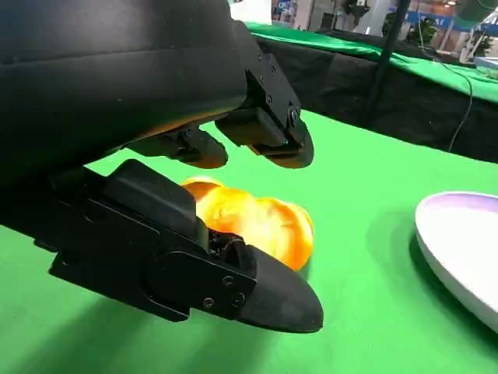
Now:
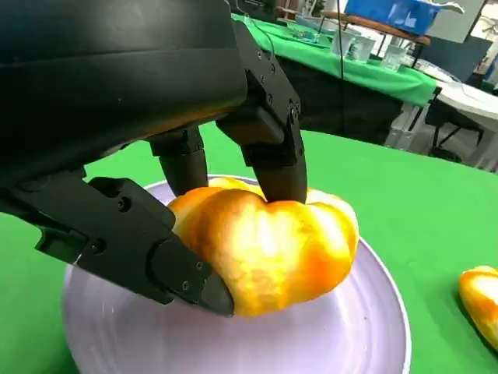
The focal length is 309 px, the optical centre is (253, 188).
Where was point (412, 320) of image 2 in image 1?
out of view
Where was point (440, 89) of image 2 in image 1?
out of view
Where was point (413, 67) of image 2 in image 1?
out of view
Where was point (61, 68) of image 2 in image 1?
on the gripper
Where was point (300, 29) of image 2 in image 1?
[492, 71]
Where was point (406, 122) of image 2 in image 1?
out of view
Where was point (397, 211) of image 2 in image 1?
out of view
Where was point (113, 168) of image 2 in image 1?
[377, 181]
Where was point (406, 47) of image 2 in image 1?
out of view
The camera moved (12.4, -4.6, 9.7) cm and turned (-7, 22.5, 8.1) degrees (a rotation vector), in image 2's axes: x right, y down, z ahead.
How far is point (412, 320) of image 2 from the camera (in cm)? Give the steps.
Same point in image 1: out of view, so can't triangulate
Depth ≈ 21.3 cm
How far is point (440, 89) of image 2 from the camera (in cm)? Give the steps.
Same point in image 1: out of view, so can't triangulate
Depth ≈ 82.2 cm
